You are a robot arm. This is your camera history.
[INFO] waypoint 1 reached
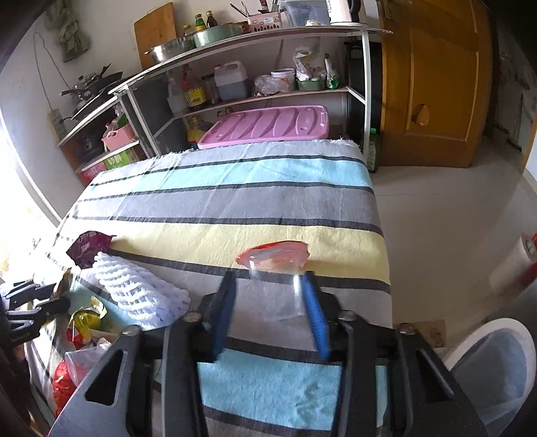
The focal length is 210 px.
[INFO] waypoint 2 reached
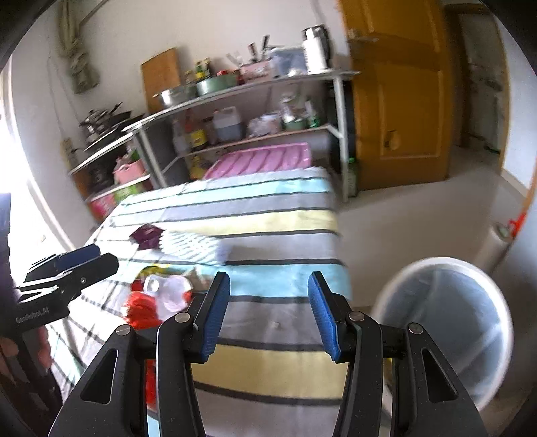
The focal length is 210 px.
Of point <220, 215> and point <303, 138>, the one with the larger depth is point <303, 138>.
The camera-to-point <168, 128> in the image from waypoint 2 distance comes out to forty-five inches.
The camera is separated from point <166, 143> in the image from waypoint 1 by thirty-eight inches.
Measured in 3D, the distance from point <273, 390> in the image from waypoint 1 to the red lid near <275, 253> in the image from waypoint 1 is three inches.
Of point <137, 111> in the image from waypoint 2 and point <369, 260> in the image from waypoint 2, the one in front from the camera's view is point <369, 260> in the image from waypoint 2.
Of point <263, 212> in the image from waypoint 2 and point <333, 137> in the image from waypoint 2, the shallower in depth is point <263, 212> in the image from waypoint 2.
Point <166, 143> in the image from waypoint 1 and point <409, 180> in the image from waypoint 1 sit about fifty-two inches from each other.
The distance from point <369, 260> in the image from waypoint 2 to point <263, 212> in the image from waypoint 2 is twenty-seven inches.
